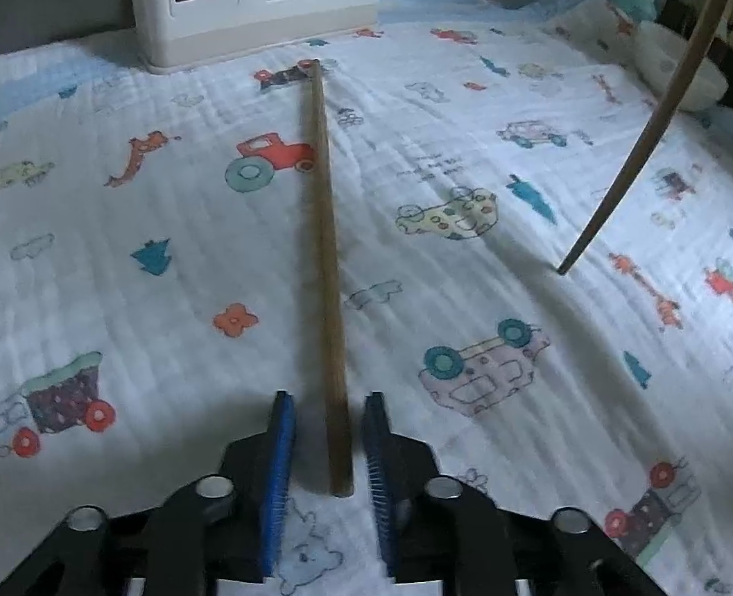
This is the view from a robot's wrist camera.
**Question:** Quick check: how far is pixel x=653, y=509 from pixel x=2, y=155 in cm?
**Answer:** 35.9

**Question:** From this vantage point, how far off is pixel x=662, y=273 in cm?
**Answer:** 19.0

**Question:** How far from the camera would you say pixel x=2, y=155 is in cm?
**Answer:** 16.8

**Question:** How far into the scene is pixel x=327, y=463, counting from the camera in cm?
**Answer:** 11.8

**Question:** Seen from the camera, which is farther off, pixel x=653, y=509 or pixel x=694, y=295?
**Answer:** pixel x=694, y=295

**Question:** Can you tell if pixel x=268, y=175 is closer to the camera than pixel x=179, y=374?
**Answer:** No

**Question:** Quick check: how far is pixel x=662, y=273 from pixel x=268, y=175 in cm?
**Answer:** 20.7

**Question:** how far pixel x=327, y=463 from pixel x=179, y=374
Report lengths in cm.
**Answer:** 5.4

